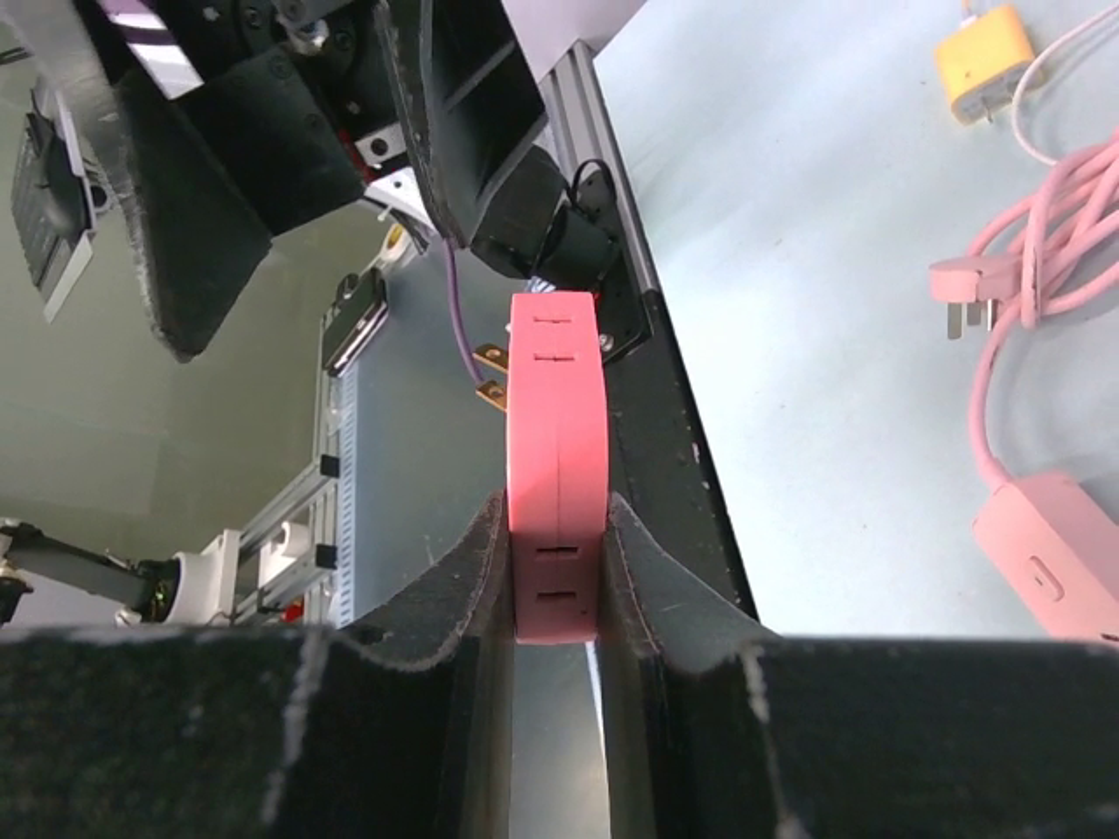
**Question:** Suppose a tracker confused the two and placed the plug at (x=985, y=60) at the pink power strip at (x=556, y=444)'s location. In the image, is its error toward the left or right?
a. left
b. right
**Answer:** a

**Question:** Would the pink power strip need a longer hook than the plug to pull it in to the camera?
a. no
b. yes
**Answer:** a

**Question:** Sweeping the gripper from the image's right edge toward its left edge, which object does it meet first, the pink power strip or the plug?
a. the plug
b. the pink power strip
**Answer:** a

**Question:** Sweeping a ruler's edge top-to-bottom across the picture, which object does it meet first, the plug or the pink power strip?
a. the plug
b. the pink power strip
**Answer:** a

